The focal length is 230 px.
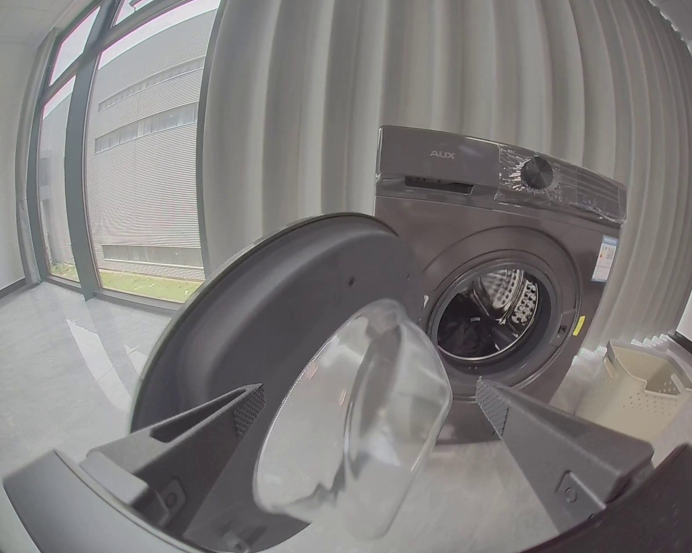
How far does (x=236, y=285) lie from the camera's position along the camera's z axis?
0.392 ft

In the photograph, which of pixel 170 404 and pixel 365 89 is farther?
pixel 365 89

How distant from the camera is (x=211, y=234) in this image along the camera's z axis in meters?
0.84

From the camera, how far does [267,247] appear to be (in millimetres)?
136

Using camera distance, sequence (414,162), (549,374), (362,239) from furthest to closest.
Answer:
1. (549,374)
2. (414,162)
3. (362,239)

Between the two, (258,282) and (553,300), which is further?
(553,300)

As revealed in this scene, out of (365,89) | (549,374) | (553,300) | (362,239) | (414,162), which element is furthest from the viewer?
(365,89)

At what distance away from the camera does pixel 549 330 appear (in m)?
0.42

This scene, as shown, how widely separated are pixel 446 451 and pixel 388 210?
0.74 m

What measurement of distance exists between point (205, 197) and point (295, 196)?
1.178 feet

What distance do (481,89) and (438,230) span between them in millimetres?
719

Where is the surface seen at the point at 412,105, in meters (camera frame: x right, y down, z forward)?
(0.222, -0.594, 0.655)

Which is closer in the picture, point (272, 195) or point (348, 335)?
point (348, 335)

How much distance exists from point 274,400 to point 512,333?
26.69 inches

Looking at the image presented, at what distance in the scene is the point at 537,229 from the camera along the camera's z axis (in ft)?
1.13

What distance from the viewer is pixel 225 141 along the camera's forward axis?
2.385ft

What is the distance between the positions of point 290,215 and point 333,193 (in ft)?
0.60

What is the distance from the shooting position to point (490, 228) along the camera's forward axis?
1.193 feet

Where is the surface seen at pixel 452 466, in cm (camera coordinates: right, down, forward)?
(30.9, 57.9, 52.4)

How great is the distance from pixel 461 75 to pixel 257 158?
80.0 cm

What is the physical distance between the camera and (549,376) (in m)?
0.45

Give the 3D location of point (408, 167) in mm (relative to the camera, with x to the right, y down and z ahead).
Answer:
(101, -181, 345)

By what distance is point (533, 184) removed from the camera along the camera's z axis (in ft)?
1.02
